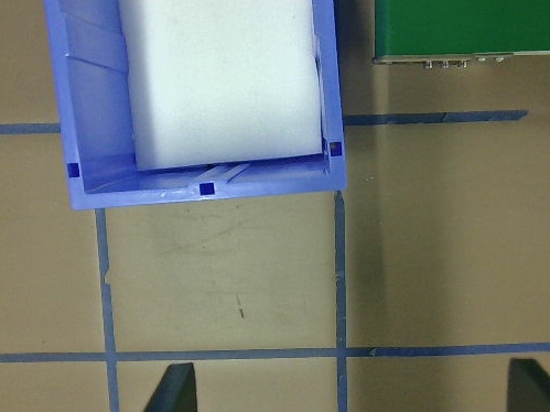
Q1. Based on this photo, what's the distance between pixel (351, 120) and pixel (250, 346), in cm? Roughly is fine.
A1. ~26 cm.

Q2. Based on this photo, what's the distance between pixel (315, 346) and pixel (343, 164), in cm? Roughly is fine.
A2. ~25 cm.

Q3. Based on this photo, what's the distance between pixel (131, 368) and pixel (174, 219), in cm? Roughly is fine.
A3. ~17 cm.

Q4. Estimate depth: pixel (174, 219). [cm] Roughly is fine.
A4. ~53 cm.

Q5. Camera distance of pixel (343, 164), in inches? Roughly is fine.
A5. ~14 in.

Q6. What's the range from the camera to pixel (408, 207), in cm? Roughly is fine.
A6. ~51 cm.

